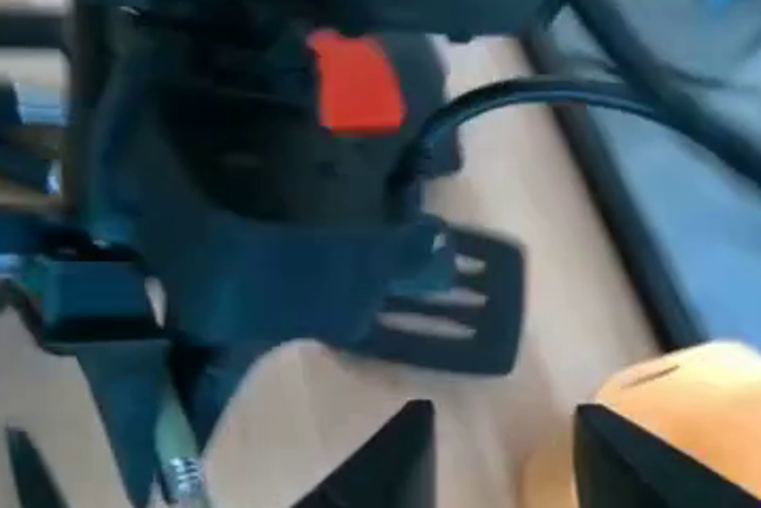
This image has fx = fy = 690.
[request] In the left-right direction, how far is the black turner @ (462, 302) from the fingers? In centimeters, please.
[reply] 0.5cm left.
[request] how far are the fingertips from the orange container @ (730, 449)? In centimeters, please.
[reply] About 34.1cm.
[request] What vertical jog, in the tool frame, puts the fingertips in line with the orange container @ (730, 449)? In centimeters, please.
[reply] 15.9cm down.
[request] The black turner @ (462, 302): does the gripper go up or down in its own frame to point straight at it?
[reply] Down.
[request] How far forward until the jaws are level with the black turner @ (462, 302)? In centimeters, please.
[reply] About 23.1cm.
